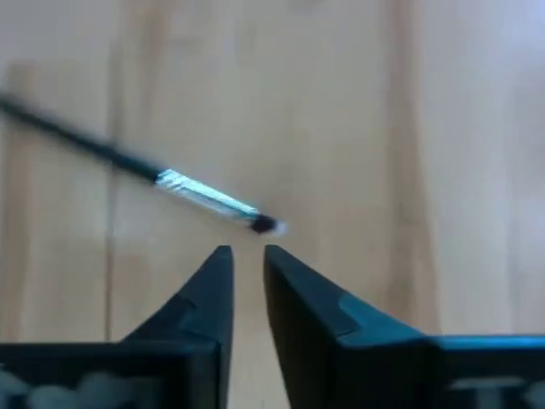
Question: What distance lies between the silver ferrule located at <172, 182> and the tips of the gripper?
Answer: 2.6 in

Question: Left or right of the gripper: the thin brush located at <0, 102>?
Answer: left

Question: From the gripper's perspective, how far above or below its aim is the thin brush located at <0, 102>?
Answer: up by 1.6 in

